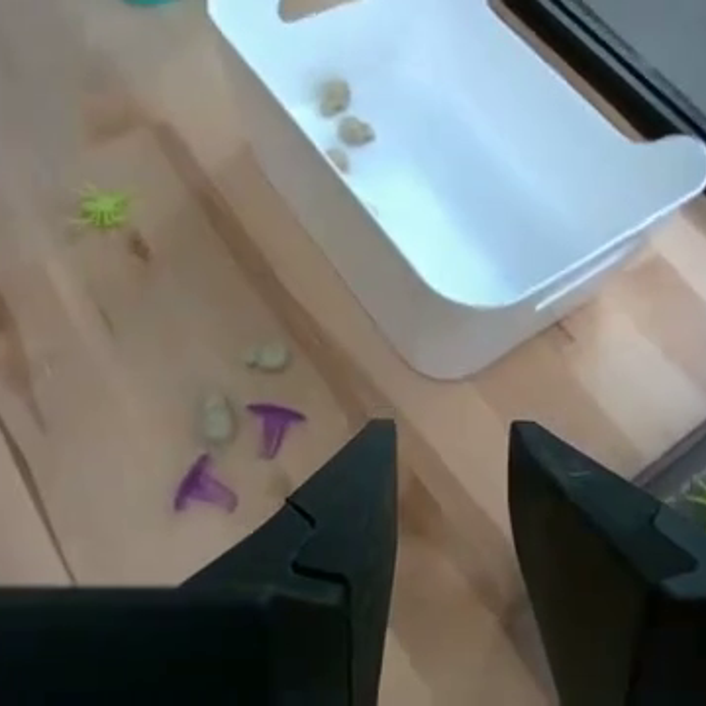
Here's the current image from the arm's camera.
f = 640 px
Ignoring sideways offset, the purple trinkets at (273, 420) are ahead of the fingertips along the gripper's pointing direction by 5.7 inches.
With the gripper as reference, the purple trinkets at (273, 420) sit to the left.
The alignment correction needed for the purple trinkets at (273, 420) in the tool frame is 2.6 inches left and 2.6 inches down.
